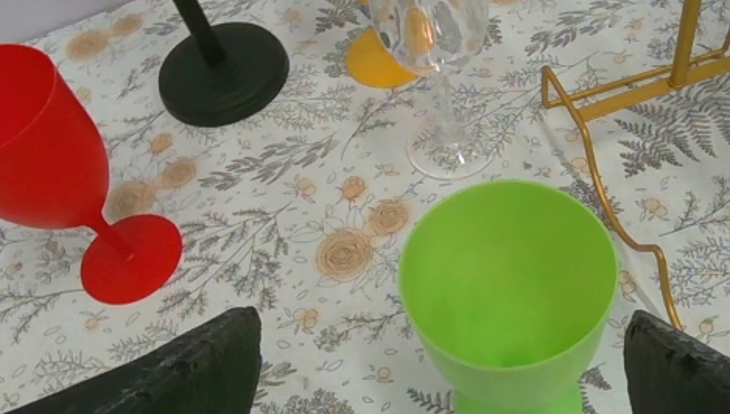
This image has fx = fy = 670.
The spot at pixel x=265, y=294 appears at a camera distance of 46.2 cm.
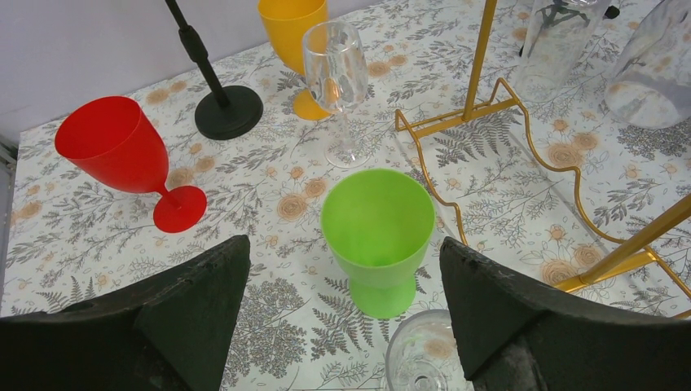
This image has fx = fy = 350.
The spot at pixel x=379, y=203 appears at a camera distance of 30.1 cm.
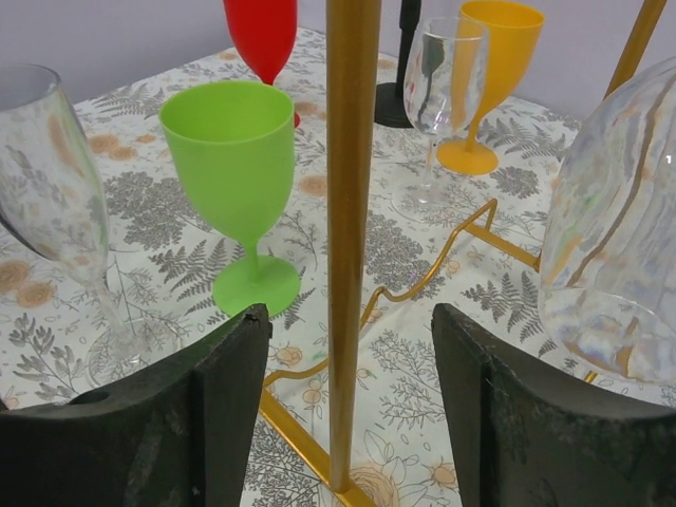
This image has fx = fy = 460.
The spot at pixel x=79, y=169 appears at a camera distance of 23.1 cm.
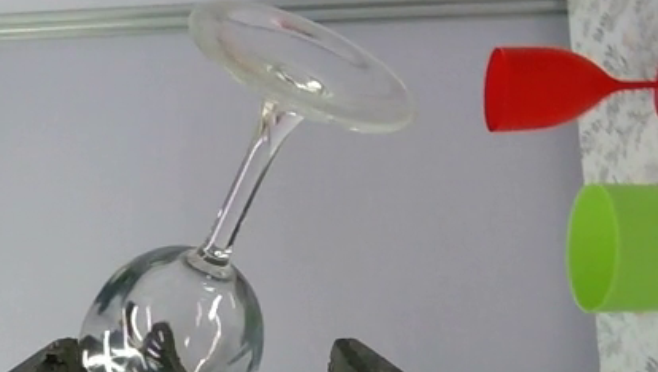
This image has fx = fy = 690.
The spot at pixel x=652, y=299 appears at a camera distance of 43.6 cm.
